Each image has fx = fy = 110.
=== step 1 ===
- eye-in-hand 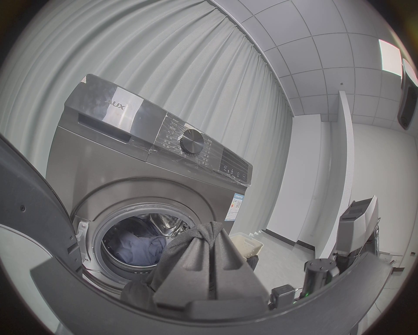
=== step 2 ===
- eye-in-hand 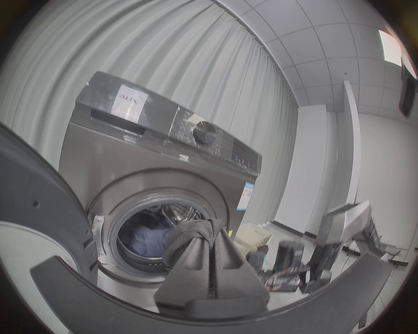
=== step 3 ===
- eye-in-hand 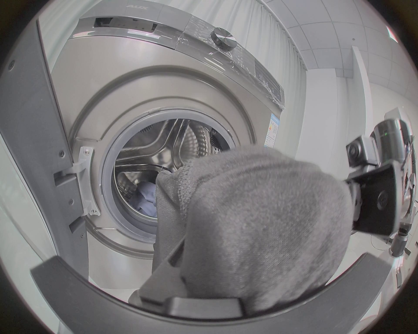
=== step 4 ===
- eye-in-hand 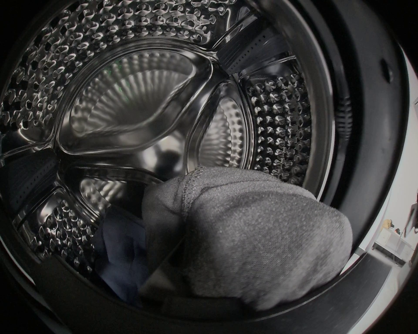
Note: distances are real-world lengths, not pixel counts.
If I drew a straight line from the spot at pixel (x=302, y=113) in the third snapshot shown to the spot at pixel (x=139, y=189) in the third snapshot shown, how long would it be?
292 cm
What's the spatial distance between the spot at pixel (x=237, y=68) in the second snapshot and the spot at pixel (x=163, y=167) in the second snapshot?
141 cm
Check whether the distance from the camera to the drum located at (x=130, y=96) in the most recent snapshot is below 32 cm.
yep
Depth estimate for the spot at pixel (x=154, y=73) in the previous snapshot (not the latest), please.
14 cm
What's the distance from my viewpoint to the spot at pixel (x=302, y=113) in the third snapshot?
183 cm
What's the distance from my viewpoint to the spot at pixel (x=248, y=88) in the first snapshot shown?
122 cm
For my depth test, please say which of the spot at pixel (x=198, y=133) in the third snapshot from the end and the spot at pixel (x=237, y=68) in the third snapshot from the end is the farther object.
the spot at pixel (x=237, y=68) in the third snapshot from the end
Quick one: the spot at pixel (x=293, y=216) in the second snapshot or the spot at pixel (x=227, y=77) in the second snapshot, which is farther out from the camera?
the spot at pixel (x=293, y=216) in the second snapshot
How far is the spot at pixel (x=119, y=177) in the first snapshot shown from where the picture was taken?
19 cm
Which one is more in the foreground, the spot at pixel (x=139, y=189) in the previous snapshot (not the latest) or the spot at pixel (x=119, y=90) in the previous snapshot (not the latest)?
the spot at pixel (x=119, y=90) in the previous snapshot (not the latest)
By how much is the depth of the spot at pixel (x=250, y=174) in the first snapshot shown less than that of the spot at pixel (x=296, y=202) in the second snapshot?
149 cm
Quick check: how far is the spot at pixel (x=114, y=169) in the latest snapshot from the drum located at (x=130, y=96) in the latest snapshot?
15 cm
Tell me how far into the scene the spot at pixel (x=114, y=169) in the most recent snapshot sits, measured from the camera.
19 cm
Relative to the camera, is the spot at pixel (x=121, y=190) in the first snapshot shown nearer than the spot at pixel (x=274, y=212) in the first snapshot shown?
yep
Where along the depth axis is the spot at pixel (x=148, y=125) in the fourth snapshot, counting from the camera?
19 cm
